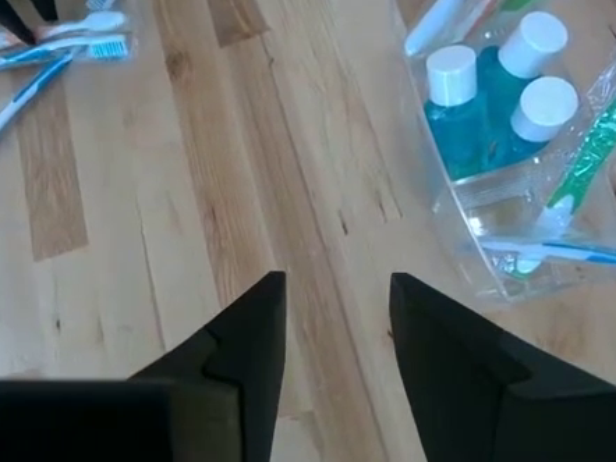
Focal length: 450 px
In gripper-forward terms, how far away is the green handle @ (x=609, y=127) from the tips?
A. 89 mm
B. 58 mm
A
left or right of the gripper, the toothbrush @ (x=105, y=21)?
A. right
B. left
B
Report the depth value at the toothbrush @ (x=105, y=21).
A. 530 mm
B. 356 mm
B
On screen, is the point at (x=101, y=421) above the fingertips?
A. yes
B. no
B
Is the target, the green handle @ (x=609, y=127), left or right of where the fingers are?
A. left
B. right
B
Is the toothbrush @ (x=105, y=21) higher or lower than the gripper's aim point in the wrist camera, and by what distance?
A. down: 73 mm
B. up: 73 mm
B
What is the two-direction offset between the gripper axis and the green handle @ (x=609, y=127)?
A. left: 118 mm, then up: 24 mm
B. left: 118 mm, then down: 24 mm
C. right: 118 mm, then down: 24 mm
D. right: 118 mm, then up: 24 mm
D
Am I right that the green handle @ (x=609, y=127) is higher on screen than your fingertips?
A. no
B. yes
B
